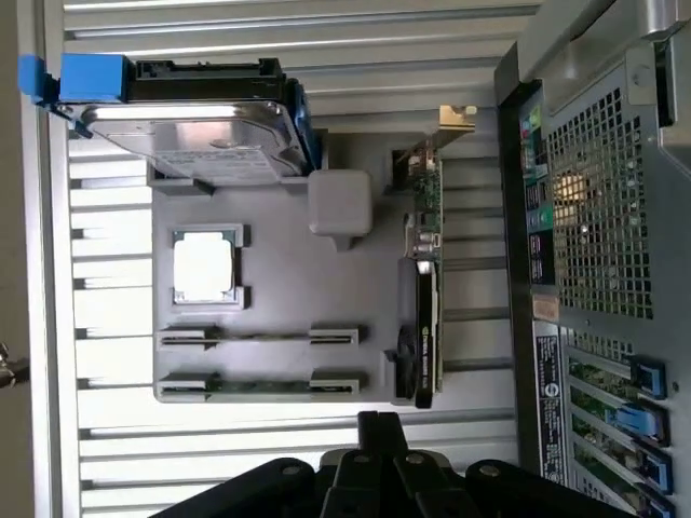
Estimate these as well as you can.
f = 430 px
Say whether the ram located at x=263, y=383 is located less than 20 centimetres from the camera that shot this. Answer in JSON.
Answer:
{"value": false}
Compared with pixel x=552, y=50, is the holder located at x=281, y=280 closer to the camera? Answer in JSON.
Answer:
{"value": false}
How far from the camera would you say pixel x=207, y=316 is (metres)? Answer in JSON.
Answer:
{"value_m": 0.327}
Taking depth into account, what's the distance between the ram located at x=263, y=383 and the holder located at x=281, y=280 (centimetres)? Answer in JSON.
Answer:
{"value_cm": 7.9}
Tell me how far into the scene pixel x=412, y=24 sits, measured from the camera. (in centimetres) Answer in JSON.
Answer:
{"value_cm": 33.8}
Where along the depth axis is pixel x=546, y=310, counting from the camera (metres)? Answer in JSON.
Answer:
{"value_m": 0.292}
